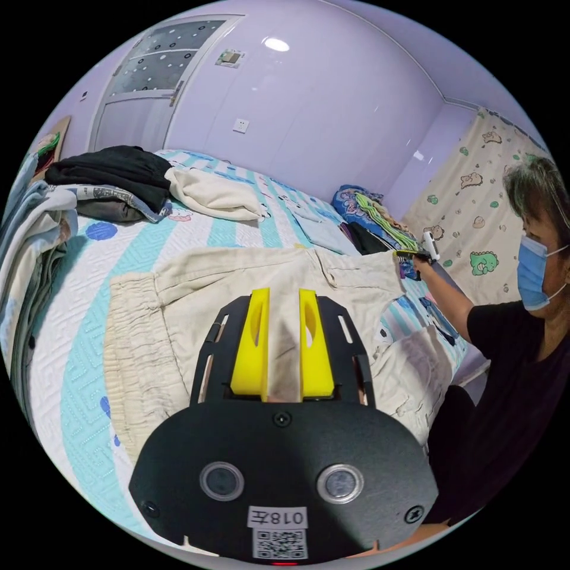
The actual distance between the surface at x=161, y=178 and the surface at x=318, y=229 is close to 70.4 cm.
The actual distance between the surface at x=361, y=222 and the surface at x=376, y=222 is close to 13.5 cm.
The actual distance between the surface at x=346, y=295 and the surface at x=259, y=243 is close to 31.5 cm.
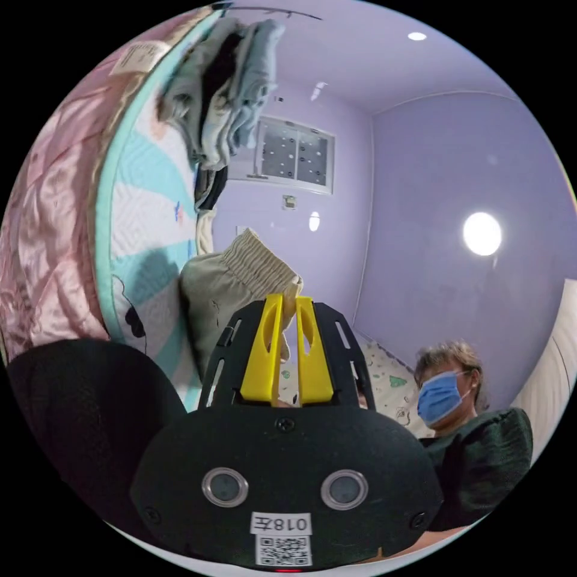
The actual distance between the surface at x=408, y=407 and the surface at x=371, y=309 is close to 187.6 cm.
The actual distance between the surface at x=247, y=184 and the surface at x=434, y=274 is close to 281.5 cm.
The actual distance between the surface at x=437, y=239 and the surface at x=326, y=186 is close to 181.6 cm.
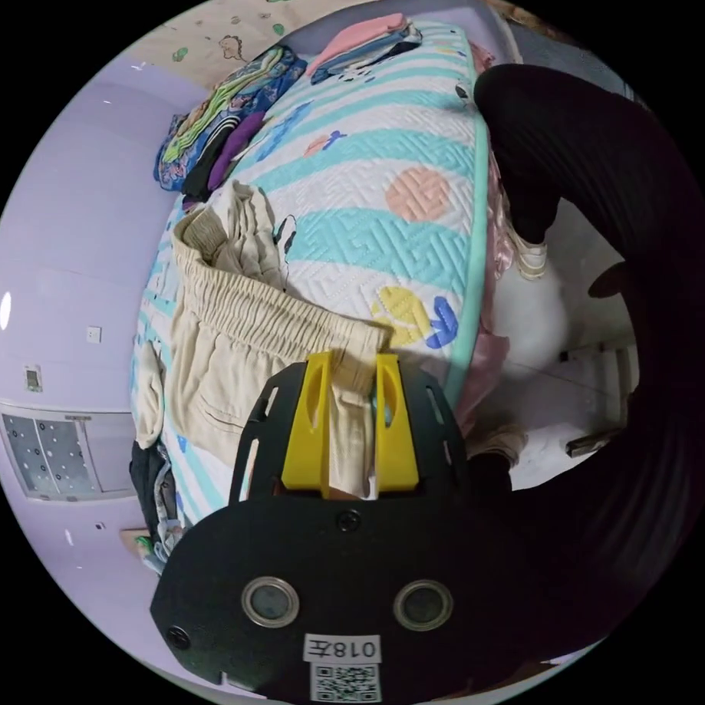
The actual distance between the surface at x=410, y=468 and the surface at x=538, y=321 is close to 93.8 cm.
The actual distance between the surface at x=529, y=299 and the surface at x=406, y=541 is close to 97.9 cm.
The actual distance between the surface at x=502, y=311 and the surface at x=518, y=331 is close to 10.4 cm.
